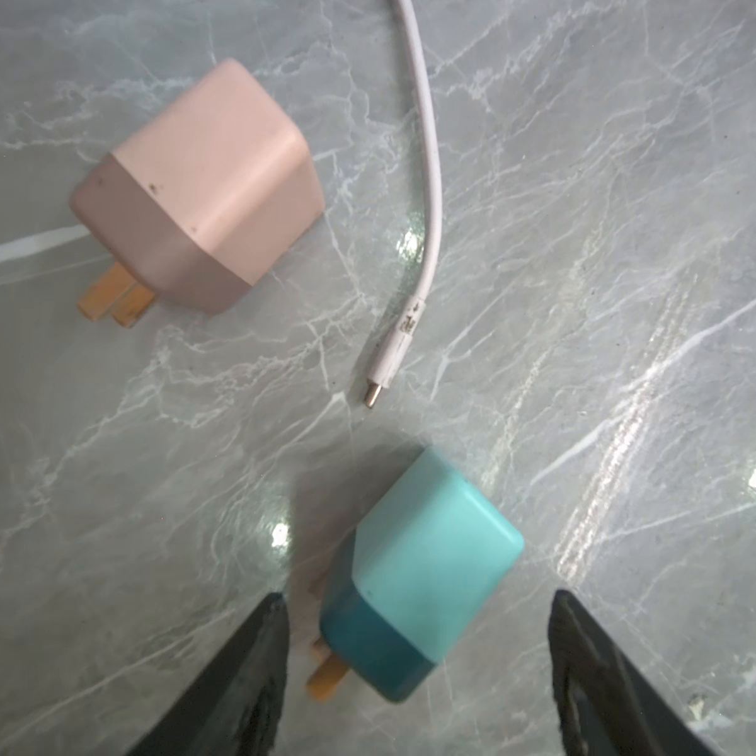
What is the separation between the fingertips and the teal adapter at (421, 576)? Approximately 0.009 m
